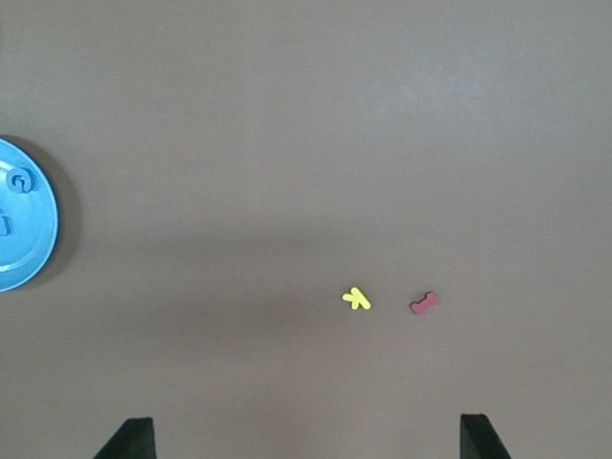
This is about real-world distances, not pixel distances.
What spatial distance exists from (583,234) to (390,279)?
0.803 feet

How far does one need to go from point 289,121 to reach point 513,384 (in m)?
0.442

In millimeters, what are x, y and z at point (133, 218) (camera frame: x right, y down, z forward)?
(-215, -13, 666)

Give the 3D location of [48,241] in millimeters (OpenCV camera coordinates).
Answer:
(-316, 15, 659)

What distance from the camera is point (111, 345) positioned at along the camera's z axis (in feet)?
2.289

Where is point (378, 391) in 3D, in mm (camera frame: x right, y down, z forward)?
(96, 213, 673)

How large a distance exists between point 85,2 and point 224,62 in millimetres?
178

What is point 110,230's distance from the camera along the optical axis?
67.2cm

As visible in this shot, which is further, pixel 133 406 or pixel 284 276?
pixel 133 406

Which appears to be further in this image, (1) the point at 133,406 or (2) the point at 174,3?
(1) the point at 133,406

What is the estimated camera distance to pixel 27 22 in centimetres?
64.0

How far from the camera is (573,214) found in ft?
2.015

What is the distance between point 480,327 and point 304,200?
27.6cm

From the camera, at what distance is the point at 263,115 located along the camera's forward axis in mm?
632

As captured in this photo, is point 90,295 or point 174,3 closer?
point 174,3

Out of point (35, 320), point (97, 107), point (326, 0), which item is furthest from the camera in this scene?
point (35, 320)

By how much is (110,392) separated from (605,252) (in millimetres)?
669

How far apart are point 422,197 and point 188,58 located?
327 mm

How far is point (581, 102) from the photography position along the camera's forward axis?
0.593 meters

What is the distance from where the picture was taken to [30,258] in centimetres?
67.0

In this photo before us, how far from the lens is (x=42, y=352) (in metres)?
0.709

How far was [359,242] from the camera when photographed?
64.4 centimetres

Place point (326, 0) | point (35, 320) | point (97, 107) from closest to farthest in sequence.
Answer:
point (326, 0)
point (97, 107)
point (35, 320)
